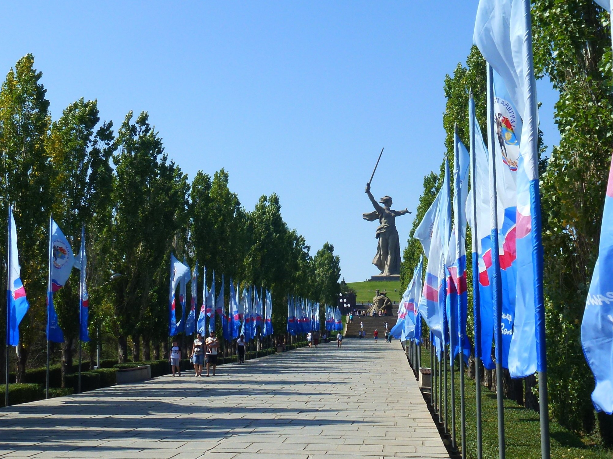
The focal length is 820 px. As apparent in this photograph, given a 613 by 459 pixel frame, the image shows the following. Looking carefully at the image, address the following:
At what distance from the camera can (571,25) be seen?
12909 millimetres

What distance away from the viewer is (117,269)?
32.8m

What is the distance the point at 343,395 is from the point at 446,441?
8400 millimetres

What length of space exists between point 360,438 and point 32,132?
16.0 m

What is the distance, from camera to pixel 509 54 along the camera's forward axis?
6812 mm

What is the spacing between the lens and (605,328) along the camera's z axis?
4947 mm

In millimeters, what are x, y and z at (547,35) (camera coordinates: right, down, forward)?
(3851, -3110, 13326)

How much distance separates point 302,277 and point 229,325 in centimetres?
3880

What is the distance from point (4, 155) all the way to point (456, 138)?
55.8 feet

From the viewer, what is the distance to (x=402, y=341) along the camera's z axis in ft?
157

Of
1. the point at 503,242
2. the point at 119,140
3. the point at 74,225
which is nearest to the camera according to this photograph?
the point at 503,242

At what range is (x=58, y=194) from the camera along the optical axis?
2803cm

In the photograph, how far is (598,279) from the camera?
4.93m

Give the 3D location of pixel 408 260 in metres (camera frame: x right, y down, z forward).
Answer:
(7.11, 2.21, 57.78)

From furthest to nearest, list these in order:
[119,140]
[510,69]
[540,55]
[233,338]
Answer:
[233,338]
[119,140]
[540,55]
[510,69]

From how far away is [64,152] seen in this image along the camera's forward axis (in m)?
28.0

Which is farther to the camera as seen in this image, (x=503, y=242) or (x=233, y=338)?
(x=233, y=338)

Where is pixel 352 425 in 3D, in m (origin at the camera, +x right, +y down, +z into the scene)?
(0.86, 3.66, 15.29)

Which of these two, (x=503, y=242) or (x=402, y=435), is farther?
(x=402, y=435)

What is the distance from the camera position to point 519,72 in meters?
6.72

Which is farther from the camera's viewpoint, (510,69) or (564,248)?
(564,248)

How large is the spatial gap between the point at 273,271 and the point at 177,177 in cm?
2428

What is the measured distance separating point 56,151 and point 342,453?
62.8ft
